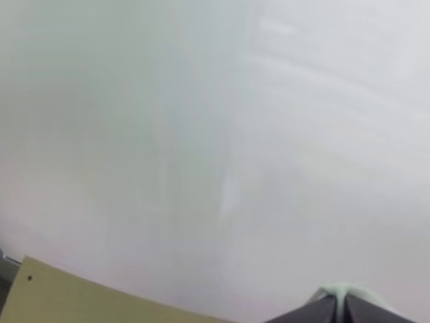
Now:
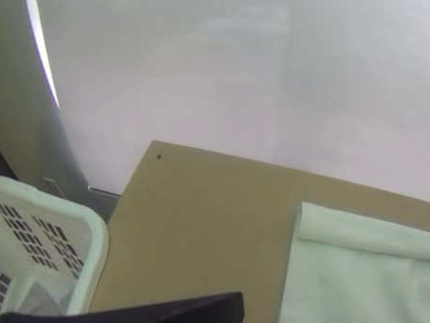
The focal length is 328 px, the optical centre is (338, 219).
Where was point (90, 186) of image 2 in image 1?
[5, 255]
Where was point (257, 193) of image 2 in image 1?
out of view
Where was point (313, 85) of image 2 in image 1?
[188, 191]
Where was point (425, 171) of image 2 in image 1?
[327, 277]
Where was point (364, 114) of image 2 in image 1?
[249, 222]
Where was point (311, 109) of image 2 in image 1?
[190, 216]
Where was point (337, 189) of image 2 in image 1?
out of view
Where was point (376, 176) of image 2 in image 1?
[272, 281]
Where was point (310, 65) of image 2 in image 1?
[181, 169]
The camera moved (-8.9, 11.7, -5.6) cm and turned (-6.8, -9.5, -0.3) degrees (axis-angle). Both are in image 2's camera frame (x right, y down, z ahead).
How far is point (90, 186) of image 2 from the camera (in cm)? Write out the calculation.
Match in image 1: (5, 255)
Lens distortion: too large to triangulate
Depth ≈ 73.8 cm
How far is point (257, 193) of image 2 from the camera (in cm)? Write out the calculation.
Match in image 1: out of view, so can't triangulate
Depth ≈ 38.1 cm
